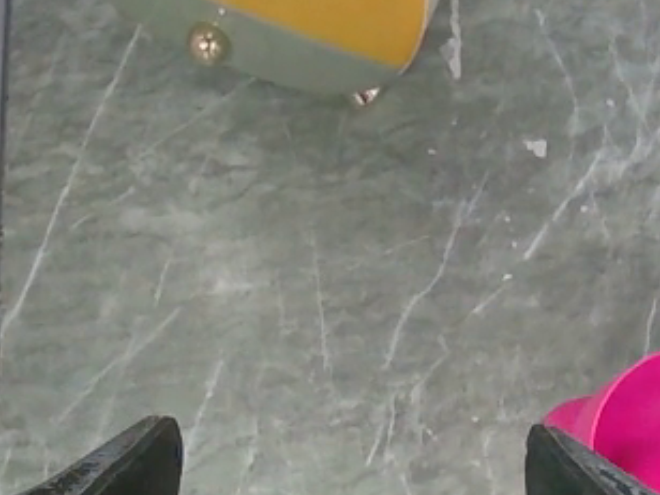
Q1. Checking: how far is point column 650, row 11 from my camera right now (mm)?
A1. roughly 525 millimetres

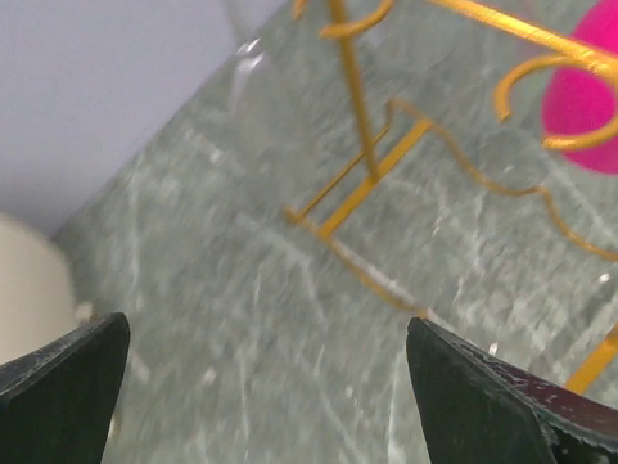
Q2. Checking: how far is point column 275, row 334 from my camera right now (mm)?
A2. roughly 478 millimetres

